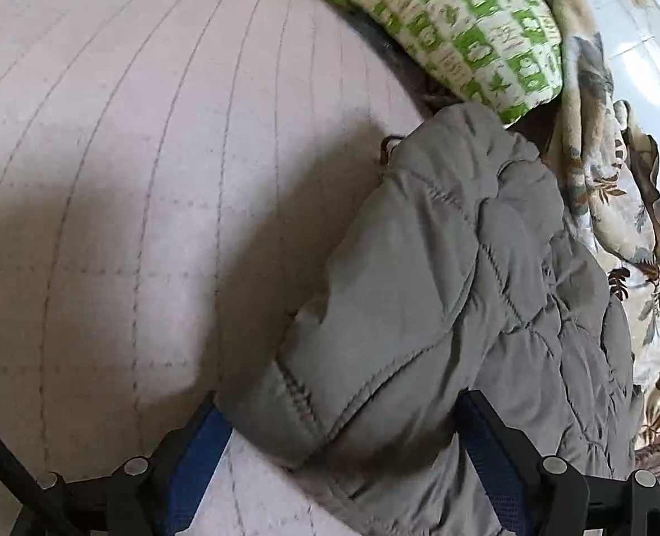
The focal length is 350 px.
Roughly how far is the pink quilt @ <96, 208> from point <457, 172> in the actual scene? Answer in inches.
6.0
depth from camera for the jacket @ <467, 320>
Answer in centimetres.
11.0
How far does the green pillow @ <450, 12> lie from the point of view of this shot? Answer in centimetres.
27.6
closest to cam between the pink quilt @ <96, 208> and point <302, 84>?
pink quilt @ <96, 208>
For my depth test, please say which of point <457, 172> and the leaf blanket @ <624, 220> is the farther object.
leaf blanket @ <624, 220>
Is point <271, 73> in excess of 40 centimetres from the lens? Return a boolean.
False
